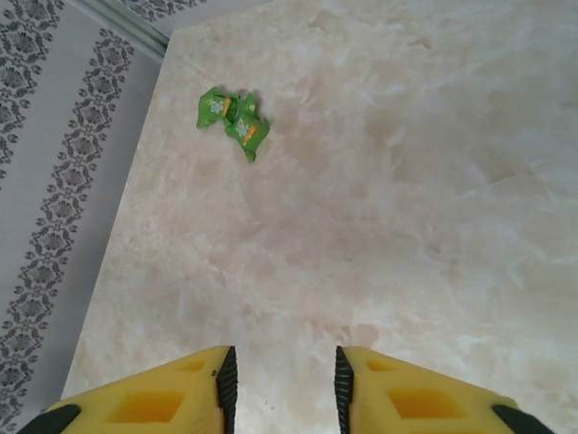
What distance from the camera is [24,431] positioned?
5.5cm

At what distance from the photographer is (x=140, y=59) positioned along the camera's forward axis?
75.1 centimetres

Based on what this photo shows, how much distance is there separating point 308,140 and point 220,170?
14.9cm

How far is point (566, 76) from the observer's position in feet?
1.038

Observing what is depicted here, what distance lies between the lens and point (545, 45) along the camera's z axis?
332 mm

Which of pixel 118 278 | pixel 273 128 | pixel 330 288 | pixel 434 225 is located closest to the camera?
pixel 434 225

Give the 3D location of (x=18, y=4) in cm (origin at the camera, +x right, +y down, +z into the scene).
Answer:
(-42.1, -33.1, 58.6)

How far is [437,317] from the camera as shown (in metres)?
0.330

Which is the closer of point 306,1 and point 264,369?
point 264,369

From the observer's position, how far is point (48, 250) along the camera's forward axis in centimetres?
65.9

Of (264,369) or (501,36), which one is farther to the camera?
(264,369)

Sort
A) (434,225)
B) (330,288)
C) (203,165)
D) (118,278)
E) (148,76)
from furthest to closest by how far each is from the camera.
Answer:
(148,76) > (118,278) > (203,165) > (330,288) > (434,225)

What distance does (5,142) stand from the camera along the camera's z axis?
1.944 feet

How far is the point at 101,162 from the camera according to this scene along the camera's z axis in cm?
71.4

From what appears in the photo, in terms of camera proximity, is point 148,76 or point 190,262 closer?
point 190,262

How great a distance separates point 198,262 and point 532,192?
399 millimetres

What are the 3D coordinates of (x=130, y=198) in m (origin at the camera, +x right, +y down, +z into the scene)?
(-0.282, -0.033, 0.674)

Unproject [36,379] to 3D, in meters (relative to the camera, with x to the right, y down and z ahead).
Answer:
(-0.451, 0.289, 0.665)

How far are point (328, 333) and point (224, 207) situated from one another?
229 mm

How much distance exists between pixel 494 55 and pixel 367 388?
1.257 feet

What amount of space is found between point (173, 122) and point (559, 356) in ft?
1.985

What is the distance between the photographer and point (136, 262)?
0.616m

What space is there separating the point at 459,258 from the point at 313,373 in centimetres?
18.1
